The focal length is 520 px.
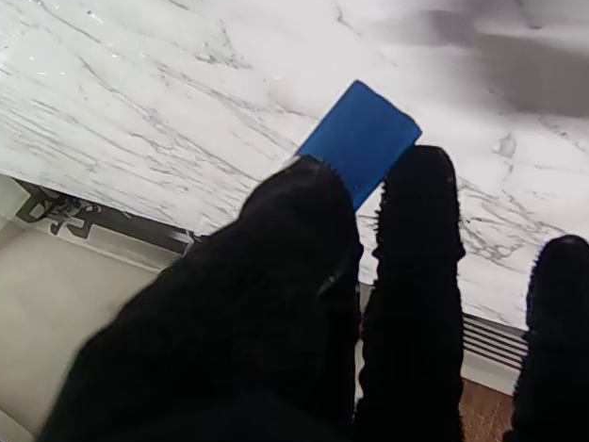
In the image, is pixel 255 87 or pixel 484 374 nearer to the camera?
pixel 255 87

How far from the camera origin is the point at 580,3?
92 millimetres

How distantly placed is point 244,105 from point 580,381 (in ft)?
0.532

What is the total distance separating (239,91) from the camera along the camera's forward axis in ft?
0.686

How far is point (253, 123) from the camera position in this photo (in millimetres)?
236

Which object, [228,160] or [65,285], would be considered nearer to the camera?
[228,160]

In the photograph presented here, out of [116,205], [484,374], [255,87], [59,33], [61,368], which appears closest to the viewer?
[255,87]

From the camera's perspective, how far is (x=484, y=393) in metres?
0.526

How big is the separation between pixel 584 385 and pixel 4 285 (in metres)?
0.928

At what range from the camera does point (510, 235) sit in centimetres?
22.9

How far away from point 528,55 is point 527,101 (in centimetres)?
1.9

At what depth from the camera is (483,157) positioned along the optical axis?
0.170 m

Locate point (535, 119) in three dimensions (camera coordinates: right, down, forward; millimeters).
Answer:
(67, -29, 135)

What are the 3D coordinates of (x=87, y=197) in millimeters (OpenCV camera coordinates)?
(-269, -31, 761)

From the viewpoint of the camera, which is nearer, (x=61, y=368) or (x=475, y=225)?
(x=475, y=225)

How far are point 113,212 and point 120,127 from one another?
1.668 feet

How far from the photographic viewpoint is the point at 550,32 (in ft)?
0.340

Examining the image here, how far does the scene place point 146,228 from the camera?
31.32 inches

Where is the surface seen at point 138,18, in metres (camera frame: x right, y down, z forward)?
(-0.051, -0.068, 0.188)

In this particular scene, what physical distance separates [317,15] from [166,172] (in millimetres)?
287

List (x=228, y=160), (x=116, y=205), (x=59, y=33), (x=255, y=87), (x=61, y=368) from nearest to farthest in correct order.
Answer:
1. (x=255, y=87)
2. (x=59, y=33)
3. (x=228, y=160)
4. (x=116, y=205)
5. (x=61, y=368)

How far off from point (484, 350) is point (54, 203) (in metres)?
0.710

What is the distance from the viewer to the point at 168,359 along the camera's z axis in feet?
0.216
